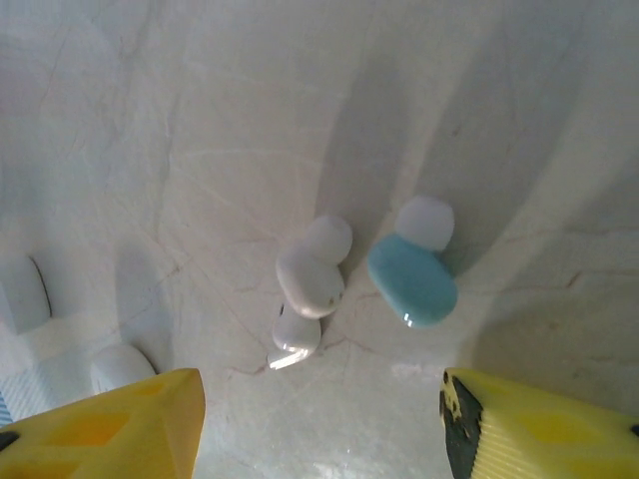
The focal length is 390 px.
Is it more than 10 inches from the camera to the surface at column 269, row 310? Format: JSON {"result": false}
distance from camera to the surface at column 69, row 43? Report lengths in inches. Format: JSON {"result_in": 6.6}
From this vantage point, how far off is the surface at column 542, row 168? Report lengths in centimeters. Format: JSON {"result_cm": 7.1}
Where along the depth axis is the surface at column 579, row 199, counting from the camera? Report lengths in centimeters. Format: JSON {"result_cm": 6.9}
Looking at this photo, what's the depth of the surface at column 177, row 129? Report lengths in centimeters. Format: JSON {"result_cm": 13.6}
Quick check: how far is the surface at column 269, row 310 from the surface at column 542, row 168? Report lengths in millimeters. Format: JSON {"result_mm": 91}
